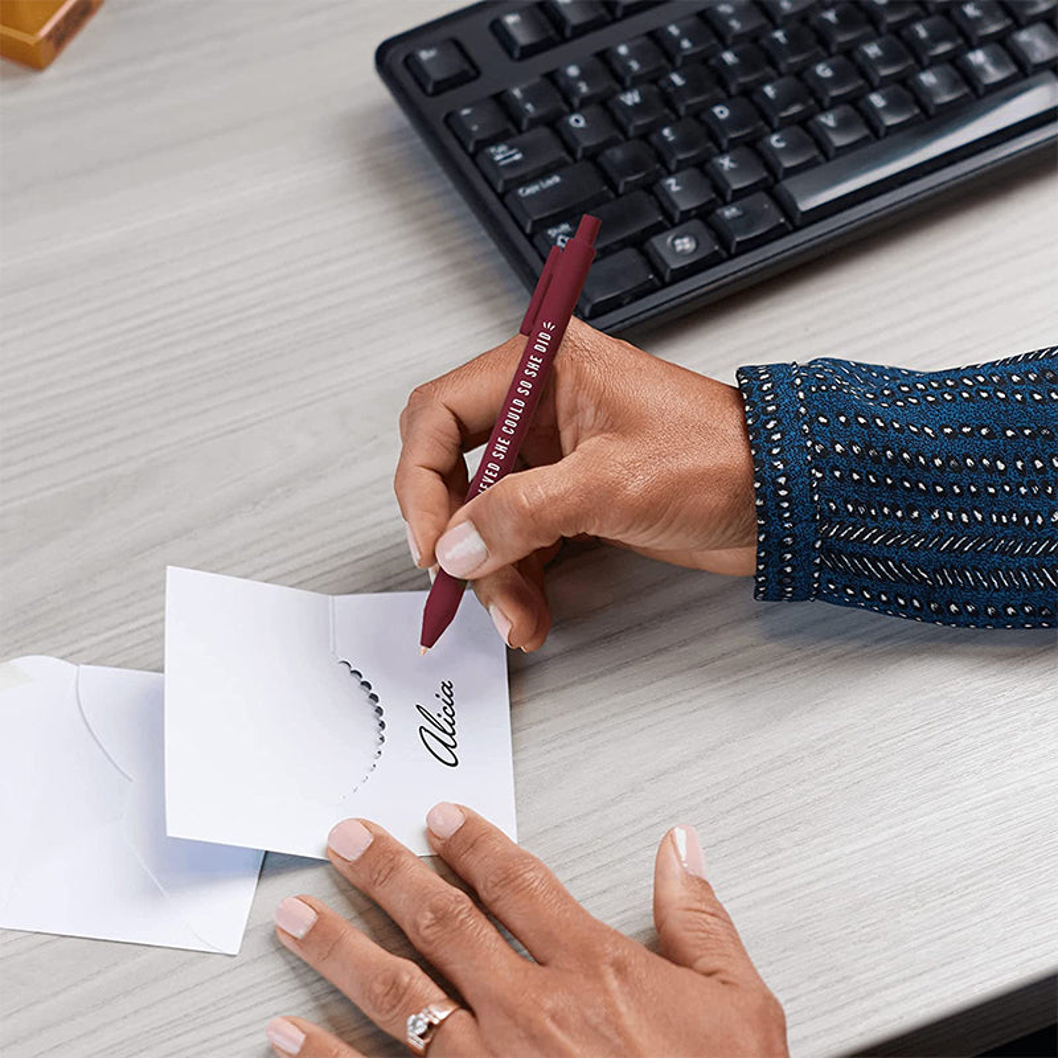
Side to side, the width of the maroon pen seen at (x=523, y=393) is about 0.009 meters.
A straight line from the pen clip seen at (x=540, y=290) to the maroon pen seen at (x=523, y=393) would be 0.032 meters long.
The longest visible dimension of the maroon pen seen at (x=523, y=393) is 0.139 meters.
